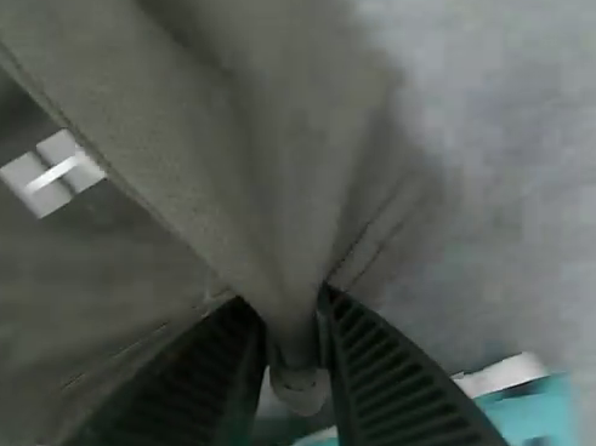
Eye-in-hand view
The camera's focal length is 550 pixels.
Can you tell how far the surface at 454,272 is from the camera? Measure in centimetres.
22.8 cm
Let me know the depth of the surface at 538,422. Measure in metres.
0.182 m
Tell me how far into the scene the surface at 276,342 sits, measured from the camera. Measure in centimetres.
12.8 cm
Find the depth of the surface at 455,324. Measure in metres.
0.235 m
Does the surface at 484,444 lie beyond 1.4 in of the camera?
yep
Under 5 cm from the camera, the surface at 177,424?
nope
